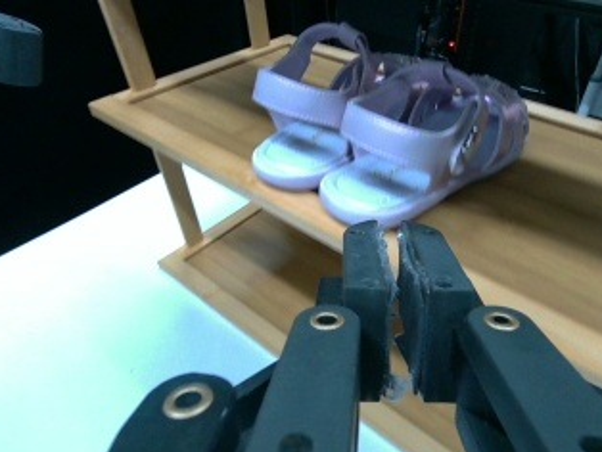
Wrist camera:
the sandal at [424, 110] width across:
7.0 centimeters
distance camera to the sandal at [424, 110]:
24.0 centimeters
